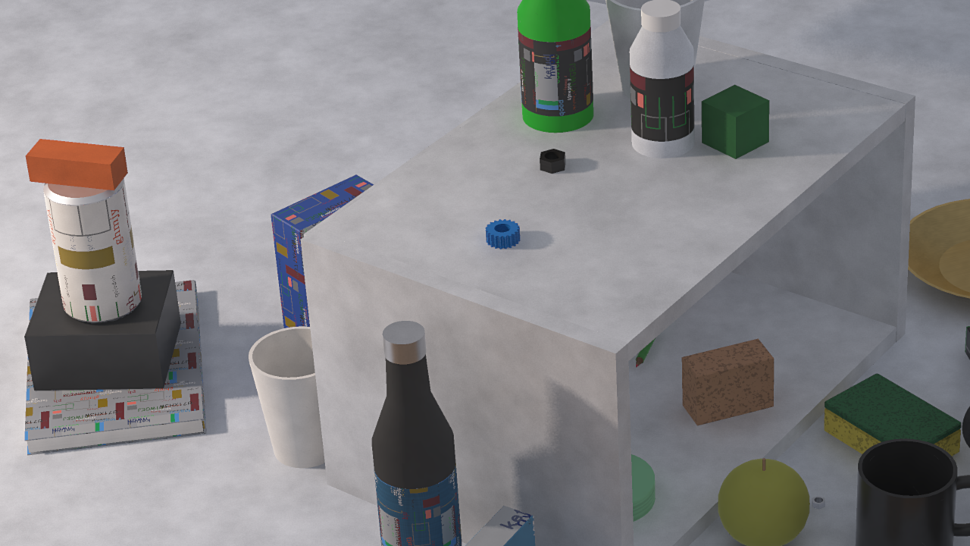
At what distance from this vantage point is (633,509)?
193.4cm

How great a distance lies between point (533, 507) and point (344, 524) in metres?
0.177

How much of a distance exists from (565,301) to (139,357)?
457mm

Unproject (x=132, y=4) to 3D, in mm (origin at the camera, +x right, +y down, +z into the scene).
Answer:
(-387, -294, 2776)

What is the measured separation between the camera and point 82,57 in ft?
8.782

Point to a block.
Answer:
(76, 164)

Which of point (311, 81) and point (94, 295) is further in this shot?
point (311, 81)

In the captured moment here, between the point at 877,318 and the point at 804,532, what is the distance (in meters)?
0.278

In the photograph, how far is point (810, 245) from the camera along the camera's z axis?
215.8 cm

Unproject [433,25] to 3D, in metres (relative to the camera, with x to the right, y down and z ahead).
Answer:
(-0.055, -0.263, 2.695)

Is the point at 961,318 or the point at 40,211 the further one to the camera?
the point at 40,211

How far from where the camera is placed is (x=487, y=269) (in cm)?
185.3

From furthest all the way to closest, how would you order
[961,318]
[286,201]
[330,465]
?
[286,201]
[961,318]
[330,465]

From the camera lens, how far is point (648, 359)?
6.965ft

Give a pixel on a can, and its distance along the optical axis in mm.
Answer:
(93, 252), 2069 mm

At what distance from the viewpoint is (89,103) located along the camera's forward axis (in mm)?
2589

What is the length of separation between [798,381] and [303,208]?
16.94 inches

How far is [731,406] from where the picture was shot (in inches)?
80.33

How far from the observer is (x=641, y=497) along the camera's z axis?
1.934 m
